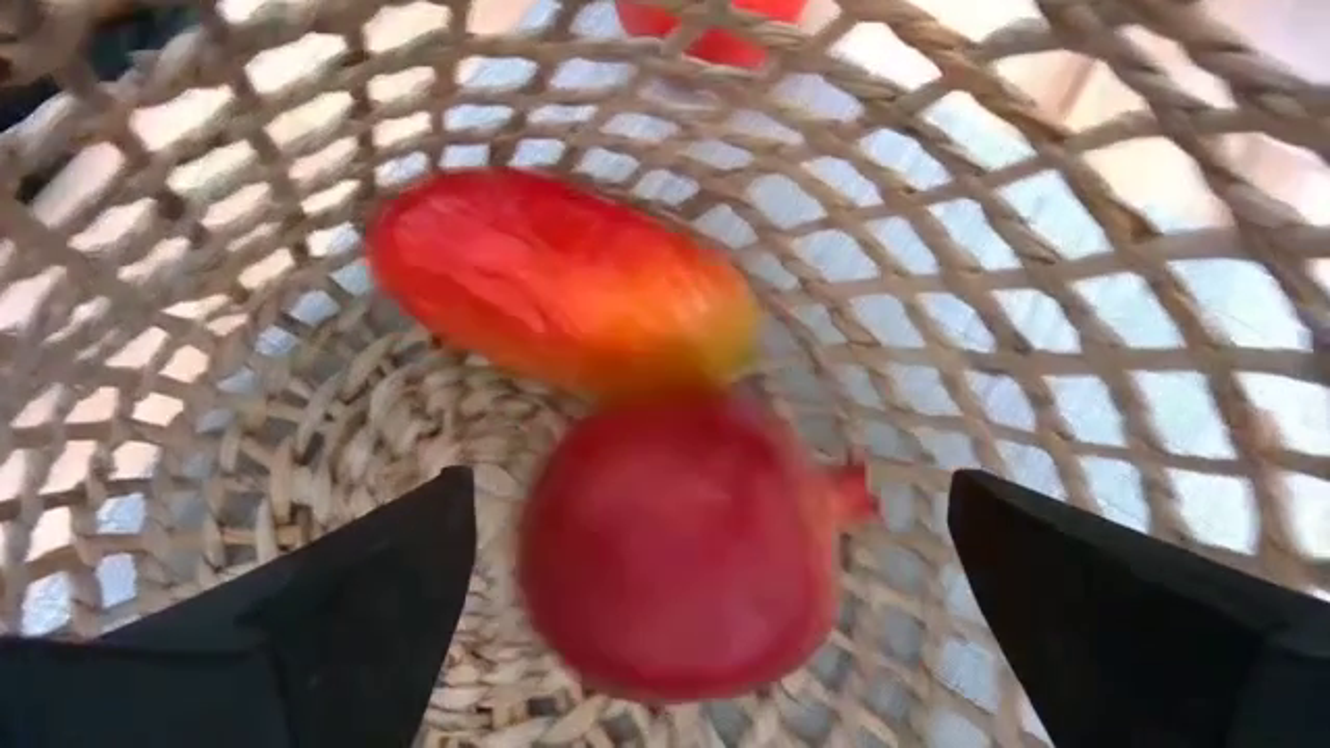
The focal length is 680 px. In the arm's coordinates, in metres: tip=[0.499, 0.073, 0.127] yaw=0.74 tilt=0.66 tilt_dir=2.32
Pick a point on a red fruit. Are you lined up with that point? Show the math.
Red fruit: pixel (678, 545)
Going straight down, the gripper lands at: (705, 526)
Gap right in the picture ≈ -0.007 m
Gap up in the picture ≈ -0.005 m
Picture right, in the arm's axes = (cos(yaw), sin(yaw)) = (cos(0.74), sin(0.74)) = (0.738, 0.674)
Picture up, in the arm's axes = (-sin(yaw), cos(yaw)) = (-0.674, 0.738)
Move = gap right · picture right + gap up · picture up = -0.007 · (0.738, 0.674) + (-0.005) · (-0.674, 0.738) = (-0.002, -0.008) m
Goal = tip + move = (0.499, 0.073) + (-0.002, -0.008) = (0.497, 0.065) m
Length of the move = √((-0.002)² + (-0.008)²) = 0.008 m
Lined up (within 0.02 m)? 0.008 < 0.02, so yes
